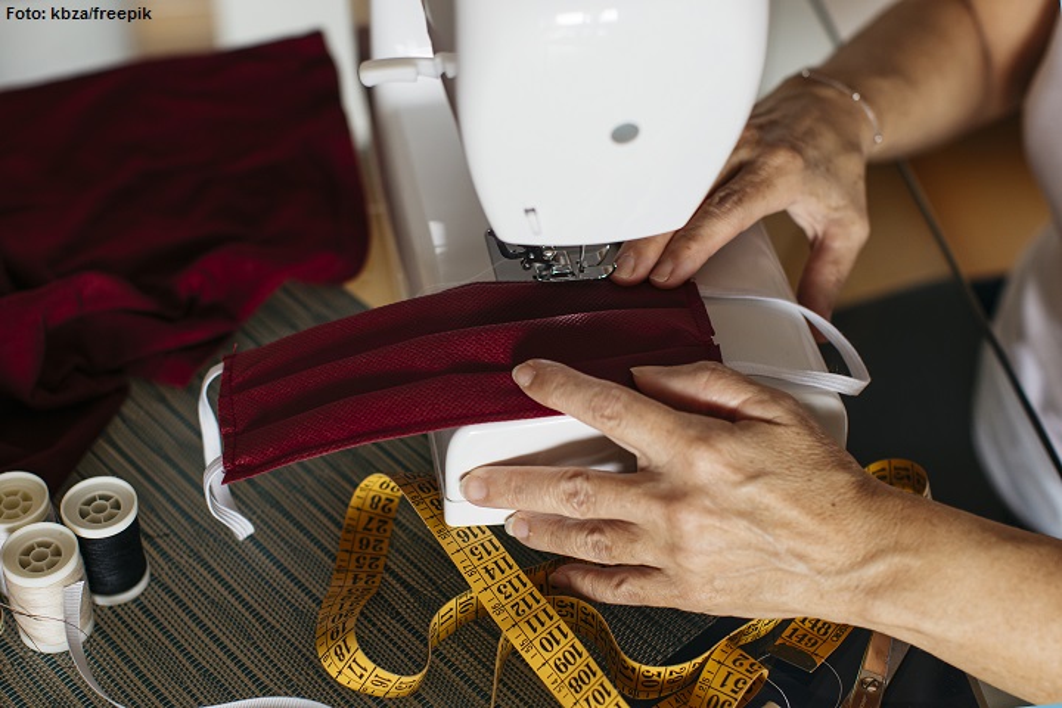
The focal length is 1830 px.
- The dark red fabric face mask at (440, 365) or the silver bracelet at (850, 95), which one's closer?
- the dark red fabric face mask
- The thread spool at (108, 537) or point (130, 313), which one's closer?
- the thread spool at (108, 537)
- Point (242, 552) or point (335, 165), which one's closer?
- point (242, 552)
